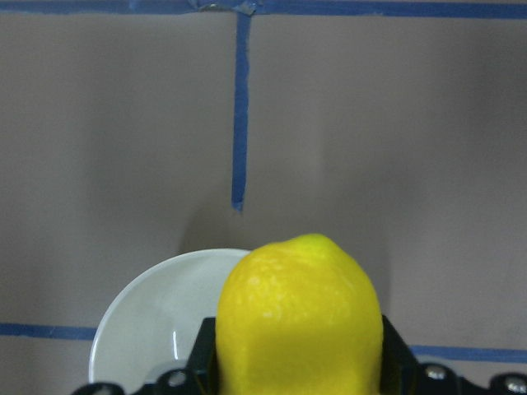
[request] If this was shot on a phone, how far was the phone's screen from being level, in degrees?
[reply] 6
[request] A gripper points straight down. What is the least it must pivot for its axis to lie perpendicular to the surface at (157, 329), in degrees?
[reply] 65
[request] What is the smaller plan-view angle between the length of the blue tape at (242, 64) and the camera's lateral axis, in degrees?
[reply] 88
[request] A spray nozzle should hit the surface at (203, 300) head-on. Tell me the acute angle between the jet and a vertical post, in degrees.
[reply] 8
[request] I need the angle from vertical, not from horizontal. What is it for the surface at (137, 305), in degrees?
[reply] 17
